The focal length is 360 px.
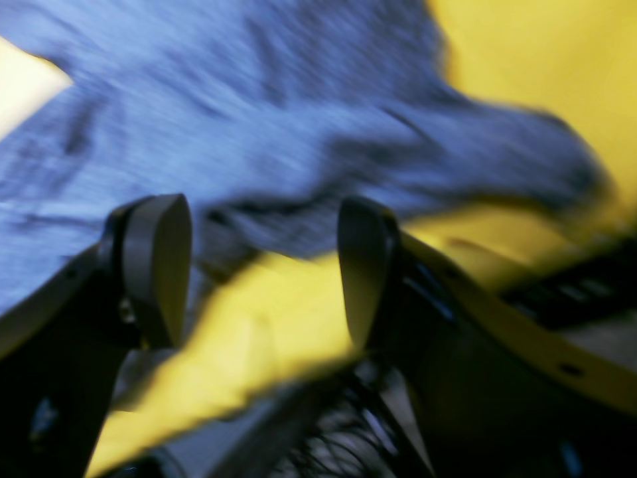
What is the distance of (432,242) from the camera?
0.186 meters

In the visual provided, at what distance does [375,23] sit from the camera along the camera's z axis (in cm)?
18.9

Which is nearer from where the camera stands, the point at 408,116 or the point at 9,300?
the point at 408,116

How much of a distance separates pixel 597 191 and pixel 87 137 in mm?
325

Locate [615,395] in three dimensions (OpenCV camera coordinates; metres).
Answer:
(0.038, 0.020, 0.051)

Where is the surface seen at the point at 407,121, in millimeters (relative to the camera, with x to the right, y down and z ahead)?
(41, -55, 175)

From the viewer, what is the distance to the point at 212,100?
223 millimetres

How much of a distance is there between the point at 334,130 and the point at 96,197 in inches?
8.18

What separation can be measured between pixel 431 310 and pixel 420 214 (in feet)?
0.377

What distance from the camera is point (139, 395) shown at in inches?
10.41

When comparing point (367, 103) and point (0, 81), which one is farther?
point (0, 81)

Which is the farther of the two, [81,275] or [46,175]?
[46,175]

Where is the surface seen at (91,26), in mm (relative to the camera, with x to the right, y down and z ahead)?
(-169, -159, 254)

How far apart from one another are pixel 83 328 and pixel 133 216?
1.07 inches

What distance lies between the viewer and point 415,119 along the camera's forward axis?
0.568 feet

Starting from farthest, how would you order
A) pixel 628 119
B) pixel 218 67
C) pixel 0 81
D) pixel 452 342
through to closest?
1. pixel 0 81
2. pixel 218 67
3. pixel 628 119
4. pixel 452 342

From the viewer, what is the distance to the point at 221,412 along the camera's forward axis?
245 mm

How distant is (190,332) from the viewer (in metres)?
0.244

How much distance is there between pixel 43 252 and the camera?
0.305 m

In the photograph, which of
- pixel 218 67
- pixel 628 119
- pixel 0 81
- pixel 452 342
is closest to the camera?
pixel 452 342

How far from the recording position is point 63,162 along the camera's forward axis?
289 mm

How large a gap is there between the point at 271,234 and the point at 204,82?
107mm

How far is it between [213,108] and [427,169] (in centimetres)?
13.5
